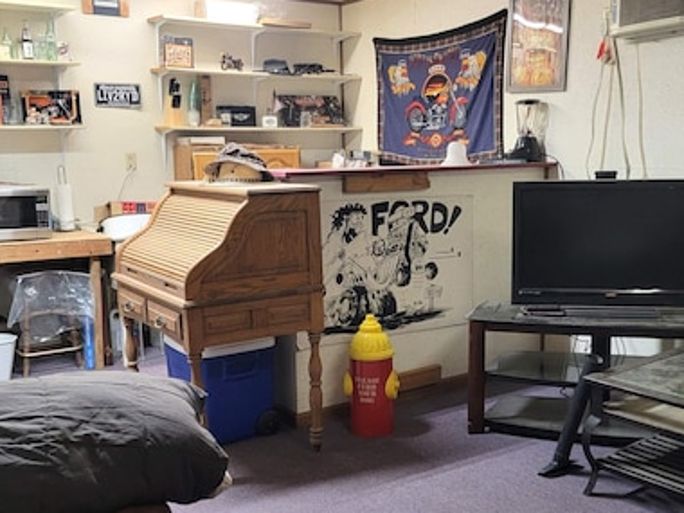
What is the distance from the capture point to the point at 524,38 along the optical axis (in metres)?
4.37

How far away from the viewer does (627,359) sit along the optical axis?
356 cm

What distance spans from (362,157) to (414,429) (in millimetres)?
2632

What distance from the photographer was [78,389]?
1.79m

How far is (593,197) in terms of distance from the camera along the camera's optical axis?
334 centimetres

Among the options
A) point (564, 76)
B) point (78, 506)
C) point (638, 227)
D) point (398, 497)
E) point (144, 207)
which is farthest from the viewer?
point (144, 207)

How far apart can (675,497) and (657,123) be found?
195 centimetres

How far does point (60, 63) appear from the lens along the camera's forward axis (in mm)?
4732

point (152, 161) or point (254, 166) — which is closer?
point (254, 166)

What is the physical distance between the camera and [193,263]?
115 inches

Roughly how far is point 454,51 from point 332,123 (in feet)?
4.71

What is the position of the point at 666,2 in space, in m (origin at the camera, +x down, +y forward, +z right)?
(-1.24, 3.43, 1.59)

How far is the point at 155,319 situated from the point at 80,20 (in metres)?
2.73

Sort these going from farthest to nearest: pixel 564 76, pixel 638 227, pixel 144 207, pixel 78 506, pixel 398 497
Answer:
pixel 144 207 → pixel 564 76 → pixel 638 227 → pixel 398 497 → pixel 78 506

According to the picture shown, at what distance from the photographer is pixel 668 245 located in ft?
10.7

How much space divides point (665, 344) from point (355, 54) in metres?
3.44

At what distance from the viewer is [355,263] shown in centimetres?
362

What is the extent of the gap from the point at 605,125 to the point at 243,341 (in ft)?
7.73

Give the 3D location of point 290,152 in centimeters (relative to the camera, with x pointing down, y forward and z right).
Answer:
(-81, 564, -39)

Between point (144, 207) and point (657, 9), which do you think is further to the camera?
point (144, 207)

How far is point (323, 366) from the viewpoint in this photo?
11.7 feet

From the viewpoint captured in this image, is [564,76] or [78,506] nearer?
[78,506]

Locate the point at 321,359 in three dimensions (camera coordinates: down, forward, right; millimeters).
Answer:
(493, 3485, -96)
